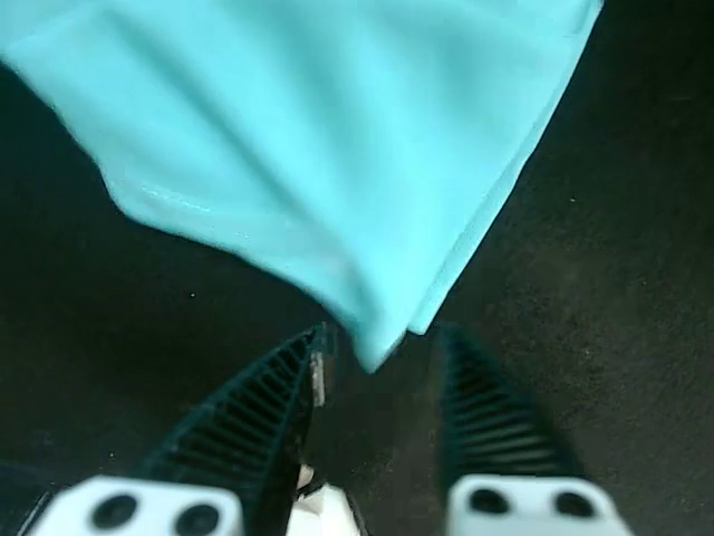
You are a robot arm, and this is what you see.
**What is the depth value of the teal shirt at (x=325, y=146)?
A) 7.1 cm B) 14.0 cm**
B

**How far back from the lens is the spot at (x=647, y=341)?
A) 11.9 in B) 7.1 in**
B

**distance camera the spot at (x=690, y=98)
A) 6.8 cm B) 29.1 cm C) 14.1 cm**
C

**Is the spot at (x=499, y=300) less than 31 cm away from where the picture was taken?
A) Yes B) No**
A

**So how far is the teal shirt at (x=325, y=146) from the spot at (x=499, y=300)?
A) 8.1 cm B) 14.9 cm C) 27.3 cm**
A

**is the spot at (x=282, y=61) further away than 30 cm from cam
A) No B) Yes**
A

